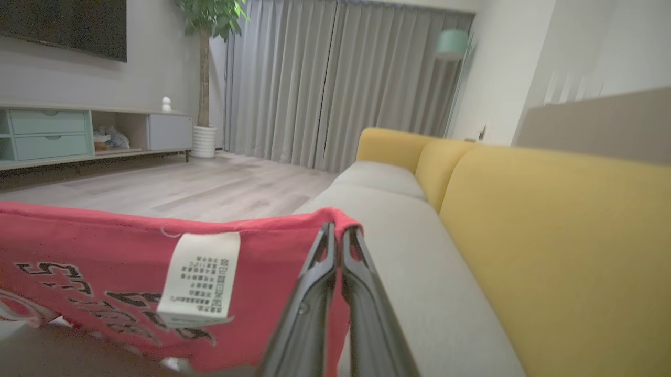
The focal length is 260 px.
What distance separates the sofa at (419,251) from the camera? Measure in meters. No need to be exact.
Answer: In camera coordinates, the sofa at (419,251) has a depth of 0.7 m.
How far is point (181,193) located from the sofa at (419,251)? Measure in meters. No need to be exact.
Answer: The actual distance between point (181,193) and the sofa at (419,251) is close to 1.8 m.
How much extra distance from the camera does point (53,97) have compared with point (472,176)? Measure in meters. No need to be exact.
Answer: The range offset of point (53,97) beyond point (472,176) is 0.8 m.
Which one is less deep in the scene, point (181,193) or point (222,35)?
Answer: When point (181,193) and point (222,35) are compared by distance to the camera, the closer is point (181,193).
